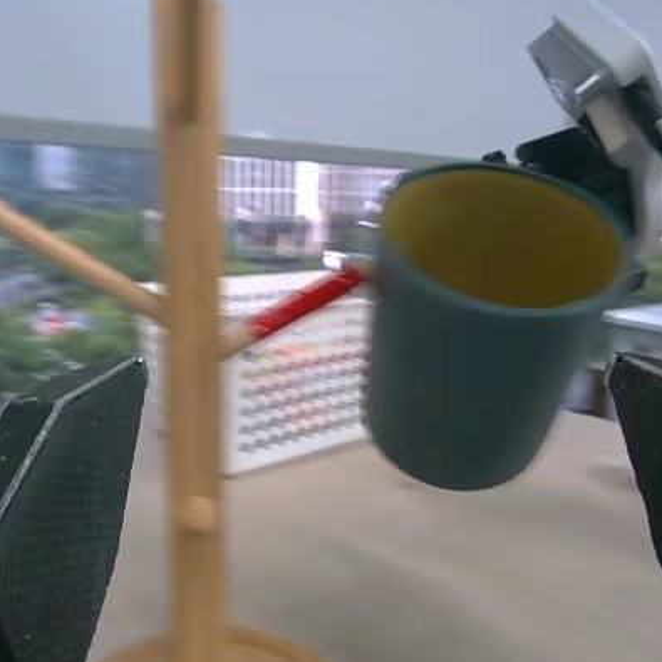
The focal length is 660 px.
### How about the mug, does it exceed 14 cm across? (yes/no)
No

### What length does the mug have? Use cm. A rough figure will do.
12 cm

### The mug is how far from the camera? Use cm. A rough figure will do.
21 cm

